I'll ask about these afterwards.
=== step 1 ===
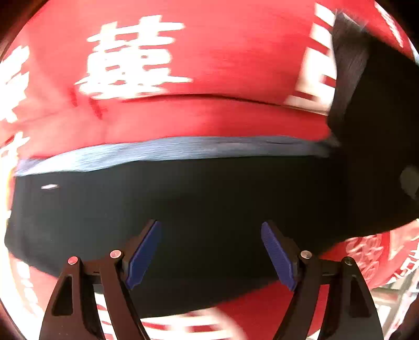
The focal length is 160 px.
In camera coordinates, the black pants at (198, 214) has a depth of 177 mm.
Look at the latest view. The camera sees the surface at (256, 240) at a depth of 168 mm.
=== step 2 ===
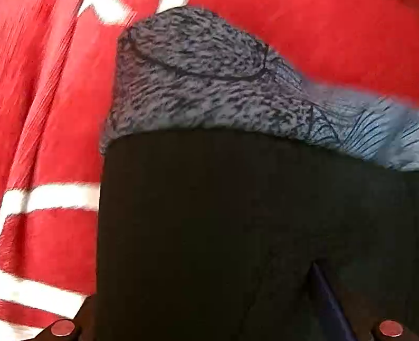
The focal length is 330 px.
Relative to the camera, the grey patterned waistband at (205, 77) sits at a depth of 125 mm.
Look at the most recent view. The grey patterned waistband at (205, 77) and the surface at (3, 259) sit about 144 mm from each other.
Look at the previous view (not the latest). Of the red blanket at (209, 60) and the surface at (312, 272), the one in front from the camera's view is the surface at (312, 272).
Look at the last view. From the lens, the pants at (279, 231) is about 118 mm away.
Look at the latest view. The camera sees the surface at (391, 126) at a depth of 161 mm.
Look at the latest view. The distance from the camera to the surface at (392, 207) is 159 mm.
